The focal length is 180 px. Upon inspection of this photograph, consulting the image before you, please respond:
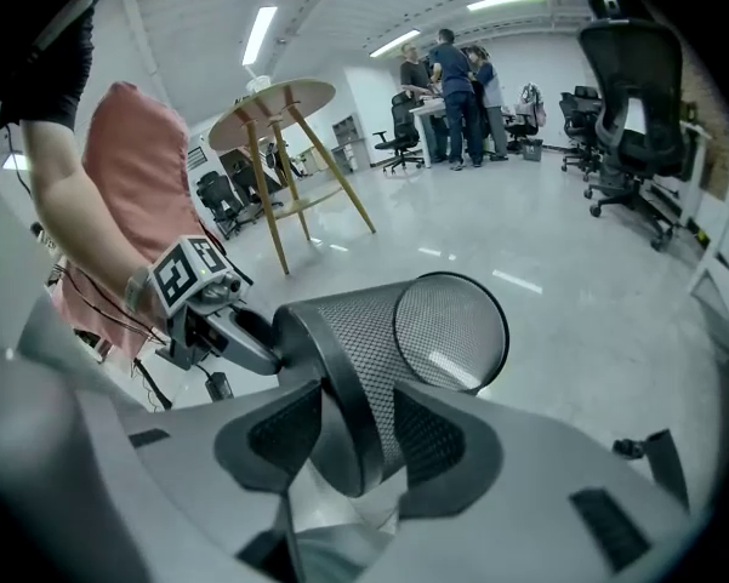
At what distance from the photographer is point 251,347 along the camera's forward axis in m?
0.174

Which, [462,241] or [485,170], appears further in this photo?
[485,170]

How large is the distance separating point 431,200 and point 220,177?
9.976 ft

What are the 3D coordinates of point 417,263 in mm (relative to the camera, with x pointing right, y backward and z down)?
(197, -661, -103)

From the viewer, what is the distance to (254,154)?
1.938 feet

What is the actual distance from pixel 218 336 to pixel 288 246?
120.6 centimetres

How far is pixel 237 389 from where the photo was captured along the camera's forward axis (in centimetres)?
46.5

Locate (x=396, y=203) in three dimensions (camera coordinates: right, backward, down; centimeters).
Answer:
(22.8, -125.0, -64.1)

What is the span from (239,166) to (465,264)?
376.2 centimetres

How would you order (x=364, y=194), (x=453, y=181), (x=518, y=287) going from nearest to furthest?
(x=518, y=287) → (x=453, y=181) → (x=364, y=194)

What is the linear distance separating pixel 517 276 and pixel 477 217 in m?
0.462

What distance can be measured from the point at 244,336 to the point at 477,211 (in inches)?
43.06

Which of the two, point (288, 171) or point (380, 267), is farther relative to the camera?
point (288, 171)

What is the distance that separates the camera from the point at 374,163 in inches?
145.73

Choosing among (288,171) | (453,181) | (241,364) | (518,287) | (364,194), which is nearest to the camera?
(241,364)

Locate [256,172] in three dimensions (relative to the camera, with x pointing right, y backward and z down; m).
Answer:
(-0.456, -0.639, -0.510)

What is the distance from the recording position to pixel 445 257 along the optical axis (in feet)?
2.098

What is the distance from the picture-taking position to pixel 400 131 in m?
2.134

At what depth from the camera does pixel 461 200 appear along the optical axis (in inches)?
39.36

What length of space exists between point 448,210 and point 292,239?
1095 millimetres

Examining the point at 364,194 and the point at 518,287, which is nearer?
the point at 518,287

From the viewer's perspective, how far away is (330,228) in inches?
48.56

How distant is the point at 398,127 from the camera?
2.148 meters
